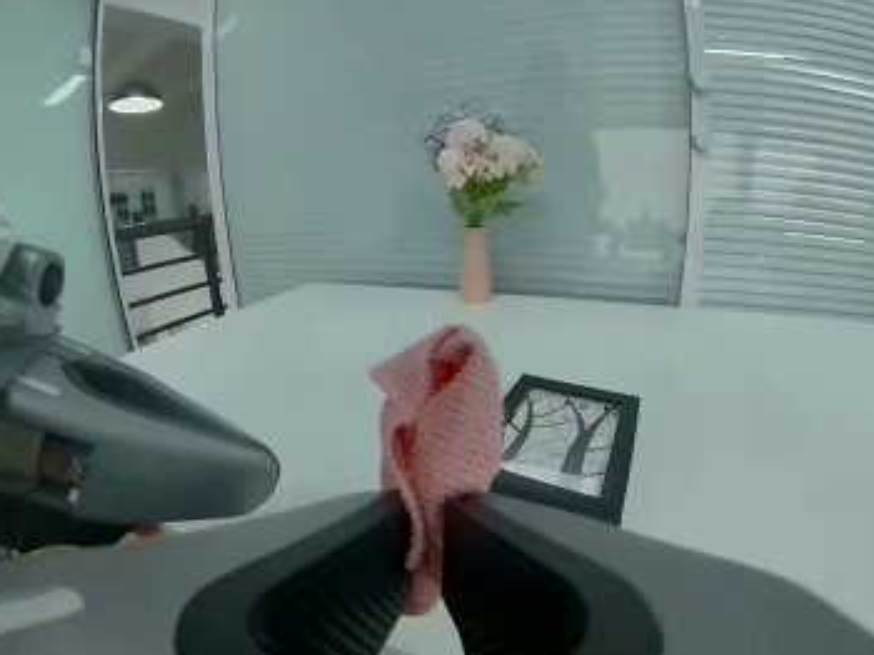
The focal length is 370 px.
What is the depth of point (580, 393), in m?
0.325
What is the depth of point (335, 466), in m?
0.266
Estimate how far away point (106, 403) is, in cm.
9.6
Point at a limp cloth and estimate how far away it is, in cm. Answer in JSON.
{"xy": [443, 401], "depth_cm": 10.7}
